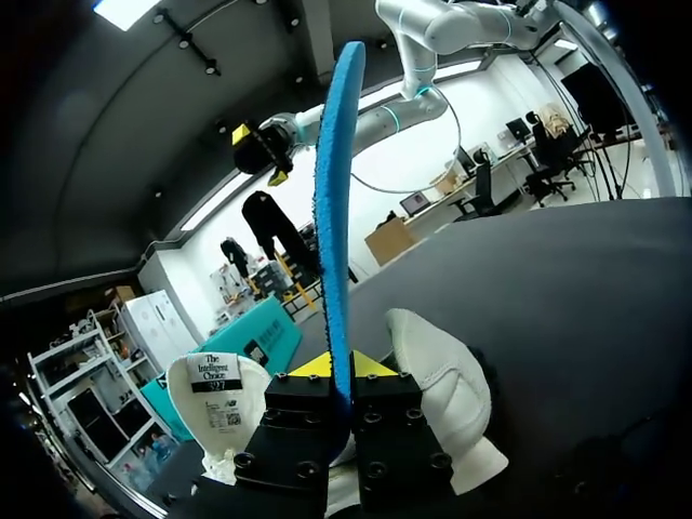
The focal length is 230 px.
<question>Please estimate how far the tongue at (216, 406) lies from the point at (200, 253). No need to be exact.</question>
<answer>4.0 metres.</answer>
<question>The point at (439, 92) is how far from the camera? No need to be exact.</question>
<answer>0.5 metres.</answer>
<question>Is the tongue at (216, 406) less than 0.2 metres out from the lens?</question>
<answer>Yes.</answer>
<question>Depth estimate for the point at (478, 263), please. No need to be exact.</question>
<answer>0.4 metres.</answer>
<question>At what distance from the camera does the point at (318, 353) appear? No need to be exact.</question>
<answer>0.5 metres.</answer>
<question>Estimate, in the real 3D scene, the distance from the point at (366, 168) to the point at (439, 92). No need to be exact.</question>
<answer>2.6 metres.</answer>
